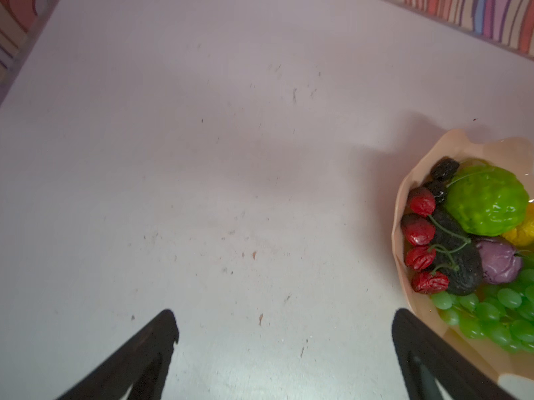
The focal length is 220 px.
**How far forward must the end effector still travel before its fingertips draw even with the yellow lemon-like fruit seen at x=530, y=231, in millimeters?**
About 136 mm along the axis.

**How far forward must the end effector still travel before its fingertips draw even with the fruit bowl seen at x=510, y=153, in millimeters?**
About 196 mm along the axis.

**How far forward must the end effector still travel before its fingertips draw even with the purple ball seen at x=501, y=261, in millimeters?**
About 122 mm along the axis.

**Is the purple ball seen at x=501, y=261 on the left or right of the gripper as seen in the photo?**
Going by the photo, right.

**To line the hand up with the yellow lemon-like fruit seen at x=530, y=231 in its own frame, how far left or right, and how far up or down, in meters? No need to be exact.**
Move the gripper 0.27 m right and 0.05 m down.

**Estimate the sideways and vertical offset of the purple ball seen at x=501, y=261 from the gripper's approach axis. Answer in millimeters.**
To line the gripper up with the purple ball seen at x=501, y=261 in its own frame, it should move 237 mm right and 79 mm down.

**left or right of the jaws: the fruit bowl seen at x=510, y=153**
Confirmed: right.

